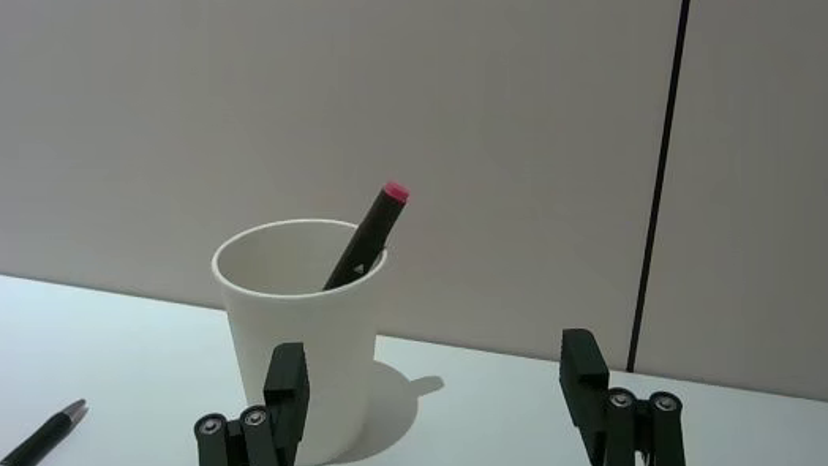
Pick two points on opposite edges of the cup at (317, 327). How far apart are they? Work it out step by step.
Real span ≈ 12.9 cm
Edge pixels: (288, 220), (349, 445)
Apparent span = √((349 − 288)² + (445 − 220)²) = 233 px
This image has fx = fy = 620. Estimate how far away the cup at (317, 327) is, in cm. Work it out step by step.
Distance = focal length × real span / apparent span = 620 × 12.9 / 233 = 34.3 cm
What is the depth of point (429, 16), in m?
0.366
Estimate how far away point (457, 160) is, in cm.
39.1
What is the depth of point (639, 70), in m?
0.348
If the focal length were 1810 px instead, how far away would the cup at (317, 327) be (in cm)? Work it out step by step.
Distance = focal length × real span / apparent span = 1810 × 12.9 / 233 = 100.2 cm
